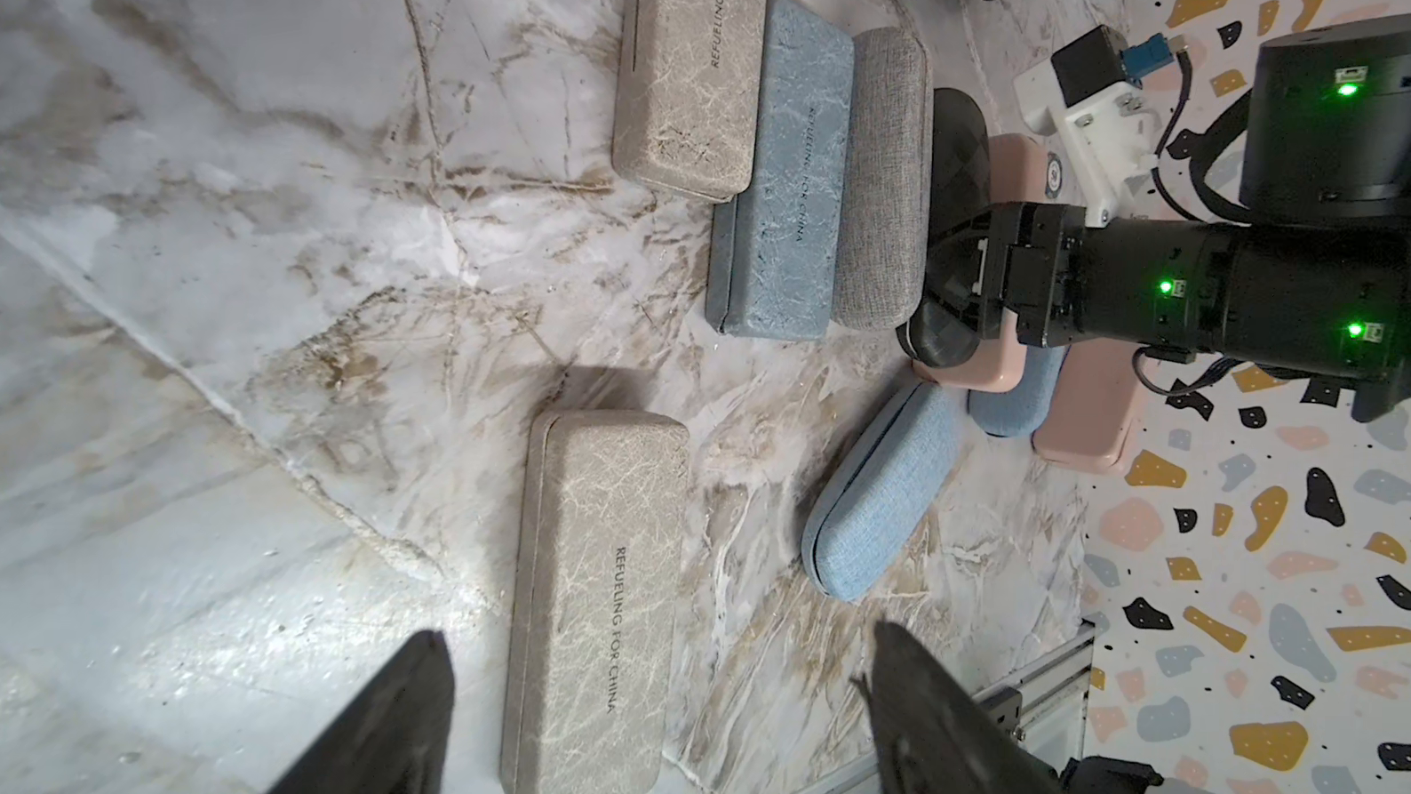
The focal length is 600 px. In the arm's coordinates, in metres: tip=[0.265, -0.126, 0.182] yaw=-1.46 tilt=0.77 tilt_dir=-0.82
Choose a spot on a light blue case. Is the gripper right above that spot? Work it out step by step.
Light blue case: at (881, 490)
Spot straight below the gripper: (389, 445)
Offset right in the picture ≈ 0.267 m
Offset up in the picture ≈ -0.058 m
Picture right, in the arm's axes = (cos(yaw), sin(yaw)) = (cos(-1.46), sin(-1.46)) = (0.111, -0.994)
Picture up, in the arm's axes = (-sin(yaw), cos(yaw)) = (0.994, 0.111)
Move = offset right × picture right + offset up × picture up = 0.267 × (0.111, -0.994) + (-0.058) × (0.994, 0.111) = (-0.028, -0.272) m
Target = tip + move = (0.265, -0.126) + (-0.028, -0.272) = (0.237, -0.398) m
Length of the move = √((-0.028)² + (-0.272)²) = 0.273 m
Lined up (within 0.02 m)? 0.273 ≥ 0.02, so no
